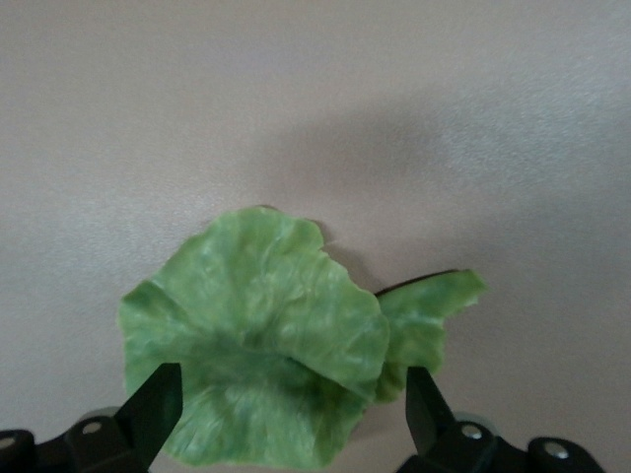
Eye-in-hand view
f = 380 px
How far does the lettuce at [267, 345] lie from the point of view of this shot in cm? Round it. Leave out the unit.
16

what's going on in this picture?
a crinkly green leafy thing that looks like lettuce sits on a plain greyish surface between two black gripper fingers.

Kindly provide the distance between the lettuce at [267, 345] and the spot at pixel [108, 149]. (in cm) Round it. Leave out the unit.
10

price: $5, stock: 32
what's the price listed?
the price is $5.

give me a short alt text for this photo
leafy green item between gripper fingers

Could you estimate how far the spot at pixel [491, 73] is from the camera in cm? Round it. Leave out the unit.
15

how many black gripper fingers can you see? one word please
two

